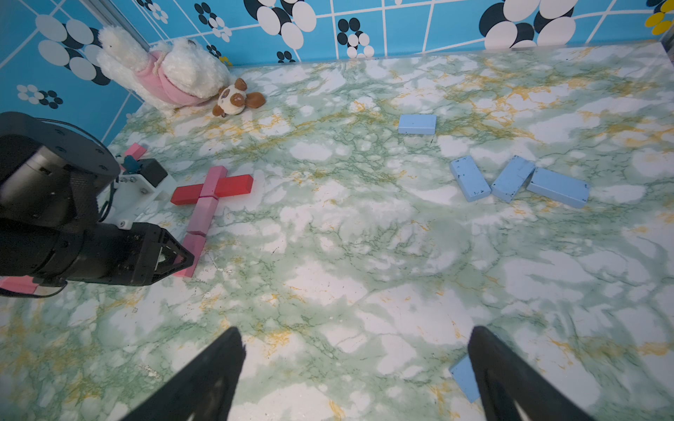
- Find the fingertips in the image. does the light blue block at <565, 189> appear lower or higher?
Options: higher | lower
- higher
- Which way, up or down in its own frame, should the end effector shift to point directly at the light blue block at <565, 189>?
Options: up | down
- down
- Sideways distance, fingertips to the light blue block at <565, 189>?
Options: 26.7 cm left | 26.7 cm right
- 26.7 cm right
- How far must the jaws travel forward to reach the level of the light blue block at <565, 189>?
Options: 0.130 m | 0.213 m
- 0.213 m
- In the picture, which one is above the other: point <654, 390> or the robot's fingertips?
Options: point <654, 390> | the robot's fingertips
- the robot's fingertips
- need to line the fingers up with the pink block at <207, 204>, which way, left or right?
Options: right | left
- left
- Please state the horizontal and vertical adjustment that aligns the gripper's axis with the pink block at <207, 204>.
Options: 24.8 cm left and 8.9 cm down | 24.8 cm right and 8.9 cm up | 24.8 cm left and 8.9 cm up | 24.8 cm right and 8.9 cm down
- 24.8 cm left and 8.9 cm down
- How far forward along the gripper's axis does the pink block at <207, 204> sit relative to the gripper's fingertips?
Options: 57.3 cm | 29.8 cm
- 29.8 cm
